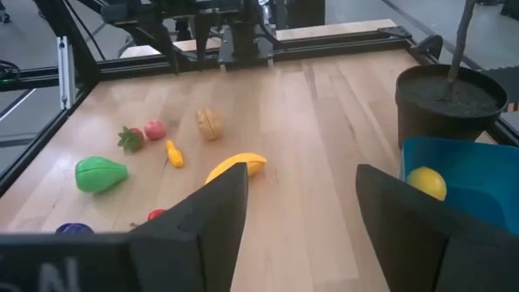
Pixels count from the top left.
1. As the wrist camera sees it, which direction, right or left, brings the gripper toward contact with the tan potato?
left
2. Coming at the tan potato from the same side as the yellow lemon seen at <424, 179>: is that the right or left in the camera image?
right
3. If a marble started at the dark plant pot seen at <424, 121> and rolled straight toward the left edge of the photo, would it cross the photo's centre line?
yes
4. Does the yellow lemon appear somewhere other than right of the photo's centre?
no
